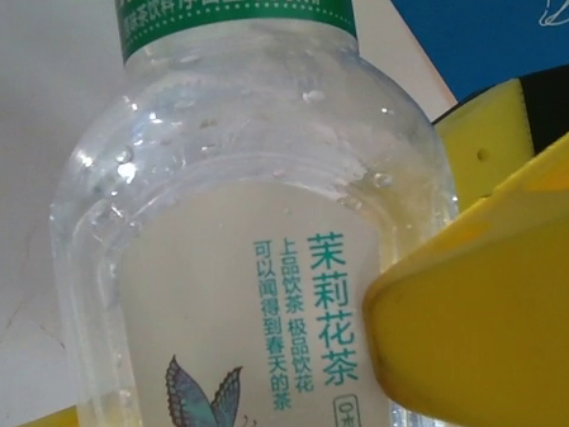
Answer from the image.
Operator: From where the camera stands, is the surface at (19, 355) or the bottle @ (254, 314) closer?
Robot: bottle @ (254, 314)
Operator: Say the depth of the surface at (356, 118). Give it in inches.
Robot: 2.6
Operator: Find the distance between the surface at (385, 101) and the camera. Give it in inches.
Robot: 2.8
